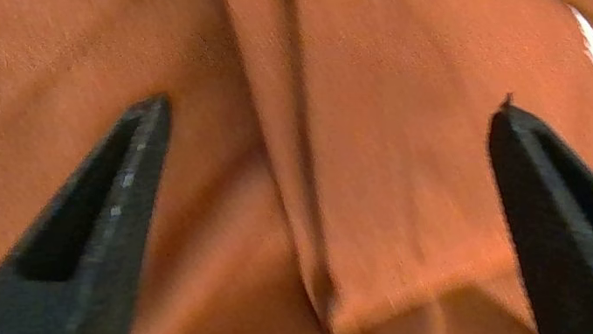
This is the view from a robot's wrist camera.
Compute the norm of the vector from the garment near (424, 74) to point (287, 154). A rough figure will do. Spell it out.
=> forty-two millimetres
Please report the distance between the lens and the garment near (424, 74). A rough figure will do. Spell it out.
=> one hundred forty-seven millimetres
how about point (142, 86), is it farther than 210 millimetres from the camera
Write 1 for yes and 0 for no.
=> 0
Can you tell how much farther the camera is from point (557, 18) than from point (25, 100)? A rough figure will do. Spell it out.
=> forty millimetres
